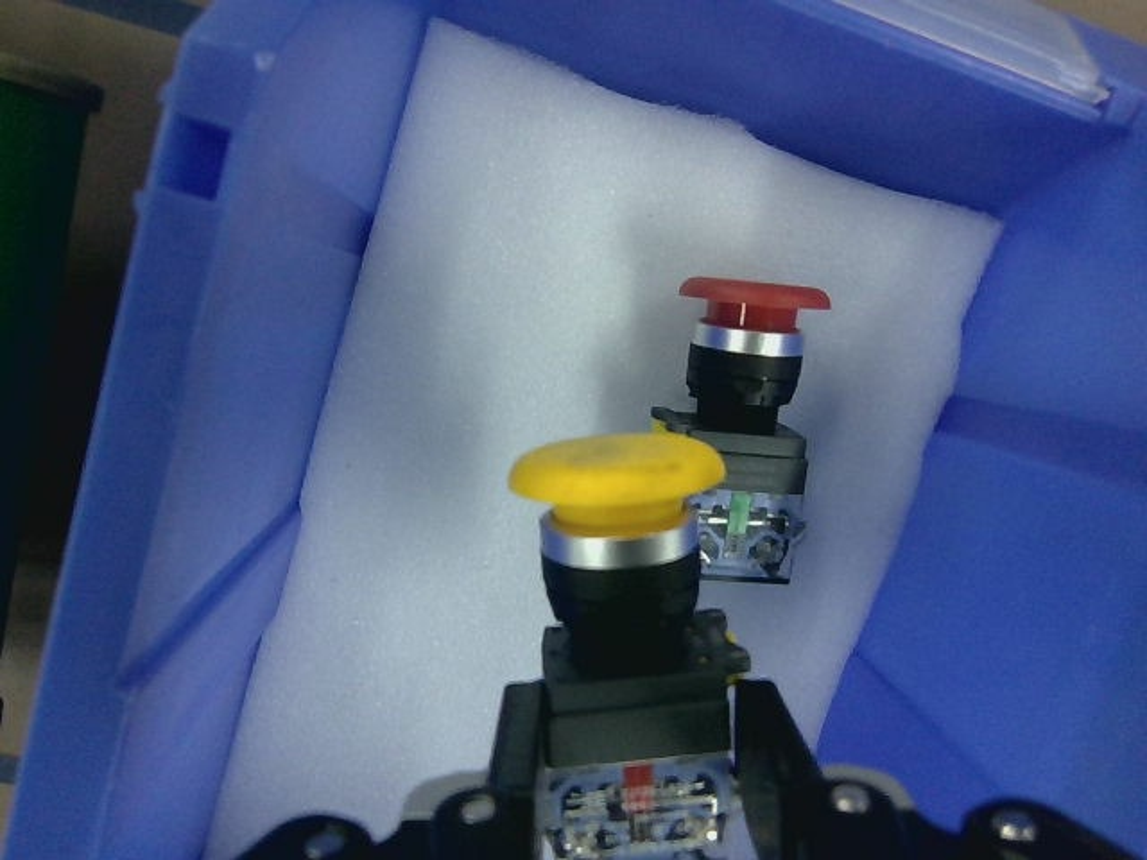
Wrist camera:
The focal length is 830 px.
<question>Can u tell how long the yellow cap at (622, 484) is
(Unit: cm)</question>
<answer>About 3.9 centimeters, I think.</answer>
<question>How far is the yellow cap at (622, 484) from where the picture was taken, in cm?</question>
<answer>That's 15.0 centimeters.</answer>
